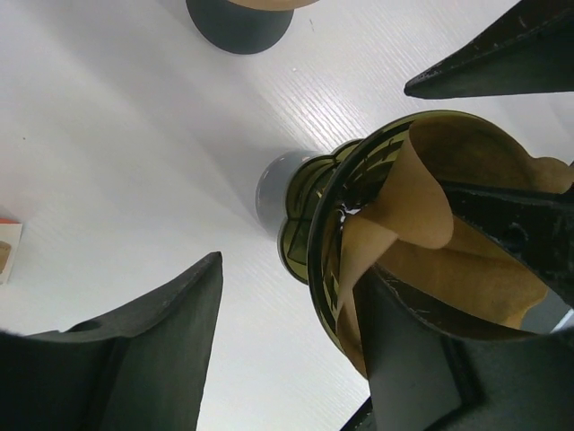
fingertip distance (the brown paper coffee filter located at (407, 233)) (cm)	5.6
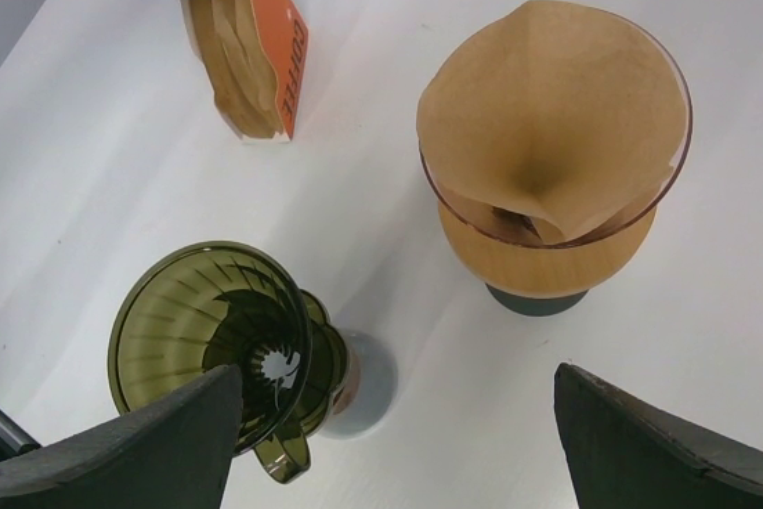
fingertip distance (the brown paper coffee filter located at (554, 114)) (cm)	18.8
